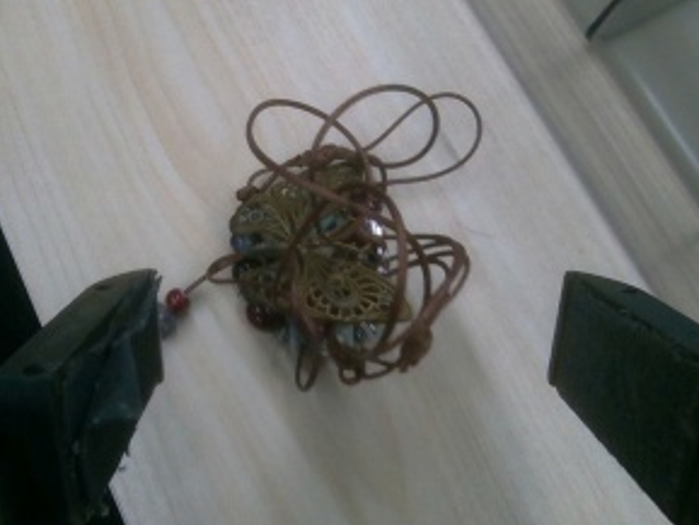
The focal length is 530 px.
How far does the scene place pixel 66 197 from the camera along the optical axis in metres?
0.14

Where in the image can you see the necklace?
(339, 255)

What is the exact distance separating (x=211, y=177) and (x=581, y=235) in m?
0.10

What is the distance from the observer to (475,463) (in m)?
0.13

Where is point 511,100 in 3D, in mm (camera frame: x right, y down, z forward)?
(44, -44, 146)

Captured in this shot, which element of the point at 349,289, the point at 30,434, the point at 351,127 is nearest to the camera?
the point at 30,434

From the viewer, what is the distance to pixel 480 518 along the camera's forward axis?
130 millimetres

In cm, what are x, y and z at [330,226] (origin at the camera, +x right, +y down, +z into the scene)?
(-0.5, -0.9, 12.6)

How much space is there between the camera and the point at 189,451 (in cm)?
12.9

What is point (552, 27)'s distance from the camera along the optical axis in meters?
0.15

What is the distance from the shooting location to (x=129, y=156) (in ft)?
0.46

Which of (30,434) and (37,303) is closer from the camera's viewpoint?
(30,434)

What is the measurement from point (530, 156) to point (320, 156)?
2.21 inches

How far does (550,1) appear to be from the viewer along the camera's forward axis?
15.1cm

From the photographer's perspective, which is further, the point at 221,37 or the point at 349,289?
the point at 221,37

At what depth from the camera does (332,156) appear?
0.14 metres

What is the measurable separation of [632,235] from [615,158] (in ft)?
0.07
